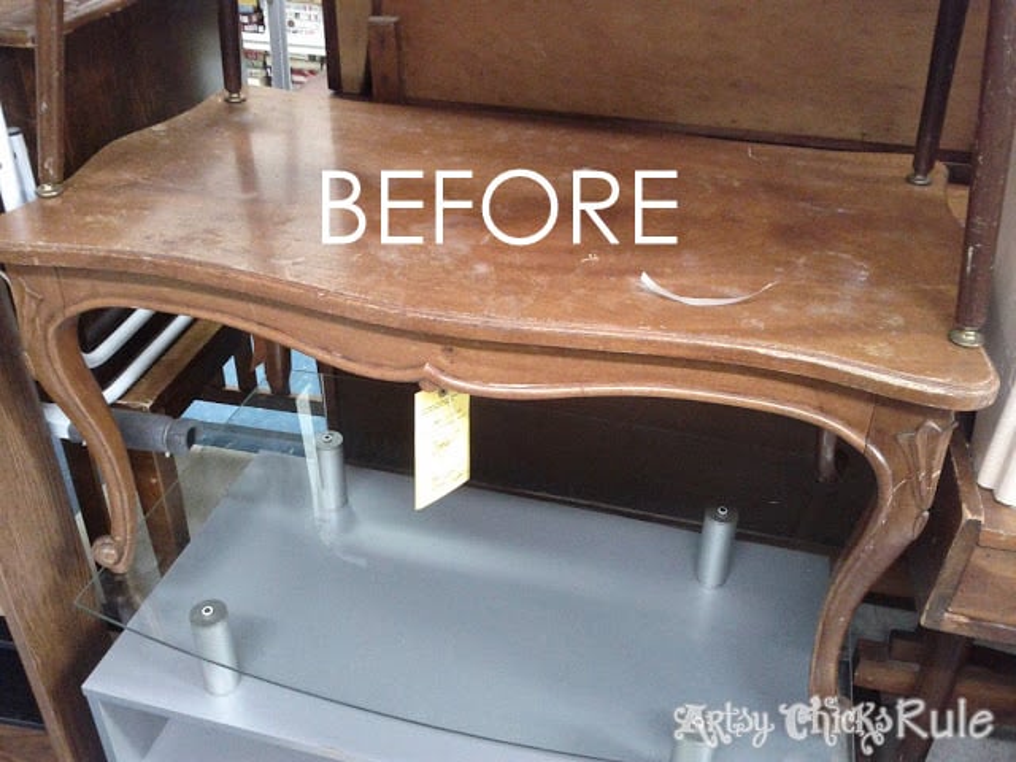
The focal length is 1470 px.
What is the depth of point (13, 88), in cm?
150.3
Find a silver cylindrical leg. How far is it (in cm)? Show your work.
Location: (215, 646)
Edge pixels: (205, 600), (224, 694)
Size in pixels = √((224 − 205)² + (694 − 600)²) = 96 px
Real size ≈ 9.9 cm
Depth = focal length × real size / size in pixels = 1470 × 9.9 / 96 = 151.6 cm
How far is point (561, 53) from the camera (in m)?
1.62
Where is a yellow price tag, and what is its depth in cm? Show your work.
Location: (440, 445)
Edge pixels: (432, 502), (445, 392)
Size in pixels = √((445 − 432)² + (502 − 392)²) = 111 px
Real size ≈ 10.9 cm
Depth = focal length × real size / size in pixels = 1470 × 10.9 / 111 = 144.4 cm
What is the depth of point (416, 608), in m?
1.63
